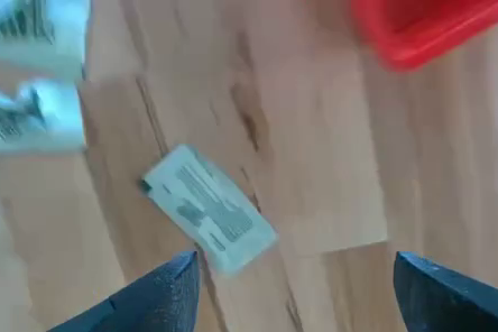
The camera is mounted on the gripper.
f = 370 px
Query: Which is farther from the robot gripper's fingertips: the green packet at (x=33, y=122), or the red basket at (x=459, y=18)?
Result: green packet
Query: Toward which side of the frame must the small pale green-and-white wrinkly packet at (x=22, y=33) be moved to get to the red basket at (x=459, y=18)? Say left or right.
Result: right
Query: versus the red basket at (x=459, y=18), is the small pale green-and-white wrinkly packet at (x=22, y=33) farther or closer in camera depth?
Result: farther
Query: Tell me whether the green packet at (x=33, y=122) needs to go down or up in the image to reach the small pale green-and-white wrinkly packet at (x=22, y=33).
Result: up
